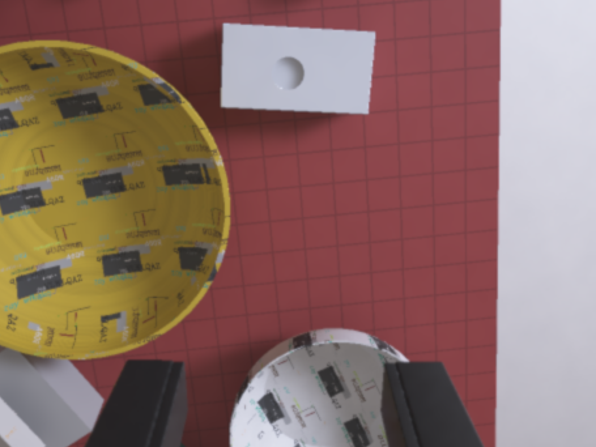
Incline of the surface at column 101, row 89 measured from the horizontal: 28 deg
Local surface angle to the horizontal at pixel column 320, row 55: 0 deg
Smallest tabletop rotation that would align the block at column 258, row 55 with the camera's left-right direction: 4 deg
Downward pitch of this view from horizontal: 70 deg
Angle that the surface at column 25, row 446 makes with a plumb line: 31 deg
